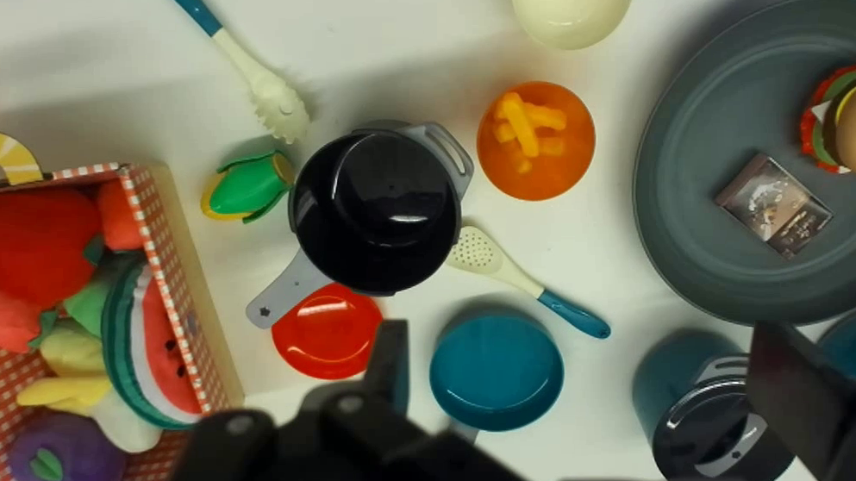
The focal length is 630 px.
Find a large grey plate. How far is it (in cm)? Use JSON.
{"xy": [697, 164], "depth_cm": 49.2}
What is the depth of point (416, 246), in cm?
48.9
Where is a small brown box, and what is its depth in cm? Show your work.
Position in the image: (773, 205)
Opposite edges: (737, 175), (811, 238)
Apparent span = √((811 - 737)² + (238 - 175)²) = 97 px
Real span ≈ 7.9 cm
Distance from the camera = focal length × real span / apparent span = 630 × 7.9 / 97 = 51.3 cm
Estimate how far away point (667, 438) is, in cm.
49.0
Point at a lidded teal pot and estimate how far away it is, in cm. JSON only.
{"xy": [723, 434], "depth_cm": 48.6}
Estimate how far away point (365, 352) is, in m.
0.55
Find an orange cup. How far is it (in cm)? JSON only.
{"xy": [534, 183], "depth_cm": 42.3}
